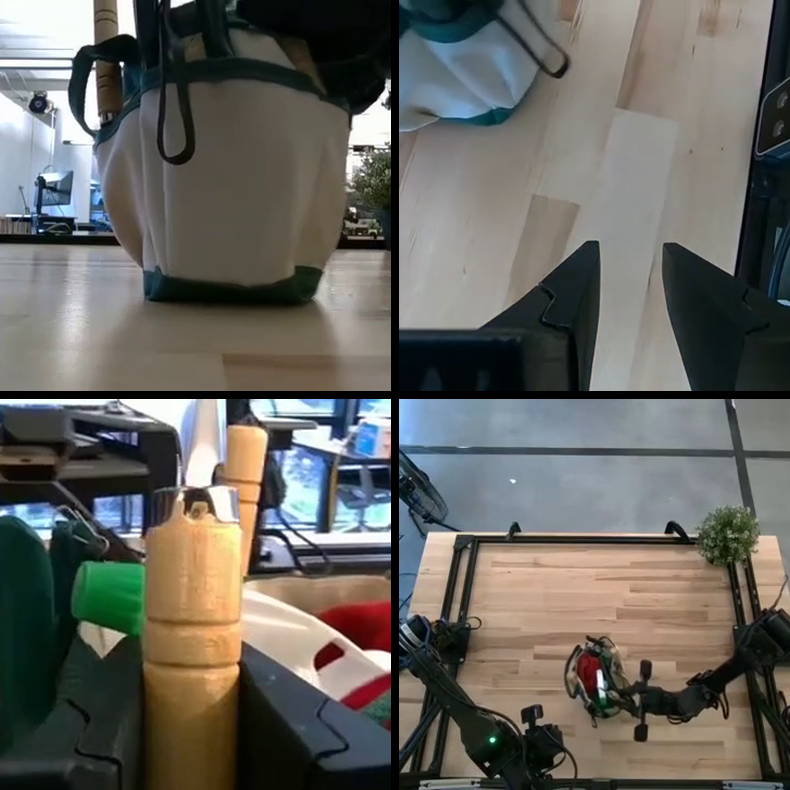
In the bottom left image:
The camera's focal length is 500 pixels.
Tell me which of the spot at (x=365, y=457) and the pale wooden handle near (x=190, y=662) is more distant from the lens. The spot at (x=365, y=457), by depth.
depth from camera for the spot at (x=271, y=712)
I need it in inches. Estimated at 2.9 inches.
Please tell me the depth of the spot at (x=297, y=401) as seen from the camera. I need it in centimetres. That's 358.7 centimetres.
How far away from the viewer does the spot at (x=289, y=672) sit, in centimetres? Its depth is about 8.9 centimetres.
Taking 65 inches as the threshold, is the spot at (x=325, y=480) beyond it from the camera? Yes
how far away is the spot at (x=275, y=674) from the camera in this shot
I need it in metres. The depth is 0.087 metres.
